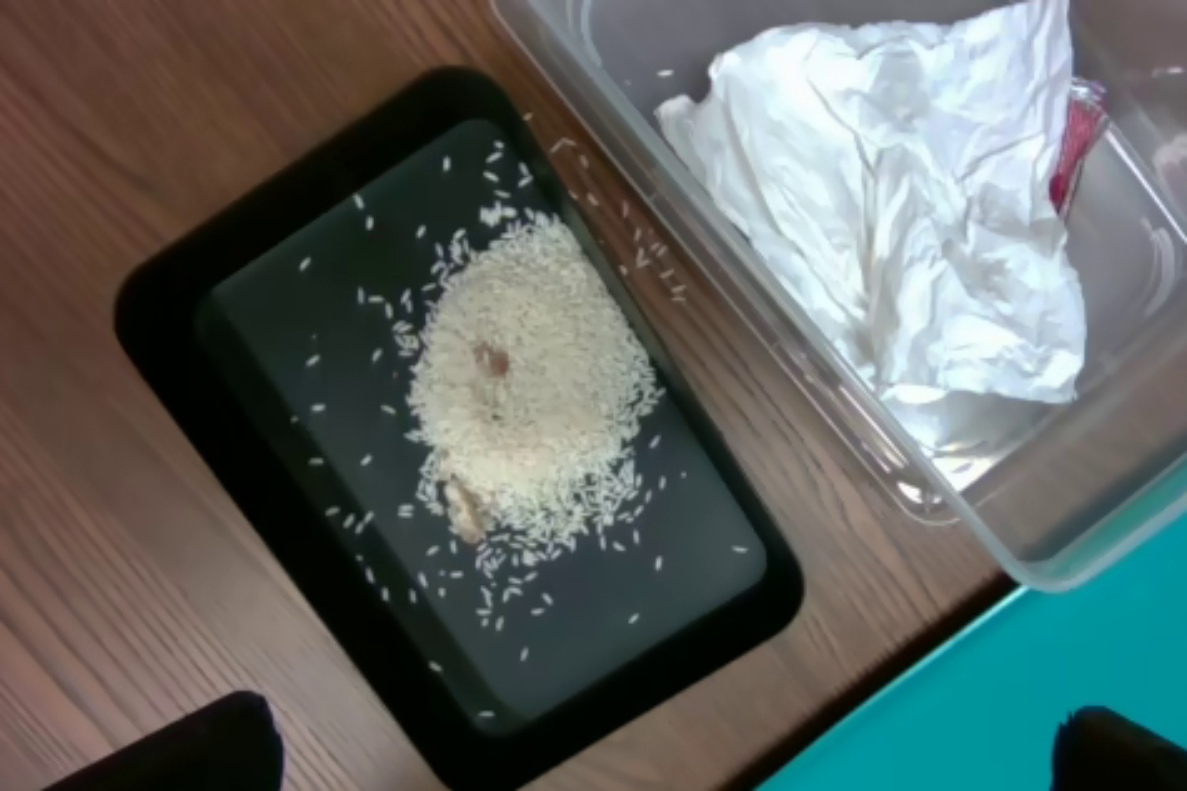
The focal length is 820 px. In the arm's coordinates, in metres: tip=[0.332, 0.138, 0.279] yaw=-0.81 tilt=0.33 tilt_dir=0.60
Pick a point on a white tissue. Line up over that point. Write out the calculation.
White tissue: at (865, 141)
Going straight down, the gripper lands at: (636, 445)
Error right in the image ~ 0.090 m
Error up in the image ~ 0.127 m
Image right, in the arm's axes = (cos(yaw), sin(yaw)) = (cos(-0.81), sin(-0.81)) = (0.689, -0.724)
Image up, in the arm's axes = (-sin(yaw), cos(yaw)) = (0.724, 0.689)
Move = error right * image right + error up * image up = 0.090 * (0.689, -0.724) + 0.127 * (0.724, 0.689) = (0.154, 0.022) m
Target = tip + move = (0.332, 0.138) + (0.154, 0.022) = (0.486, 0.160) m
Length of the move = sqrt(0.154**2 + 0.022**2) = 0.156 m
Lined up already (within 0.02 m)? 0.156 >= 0.02, so no
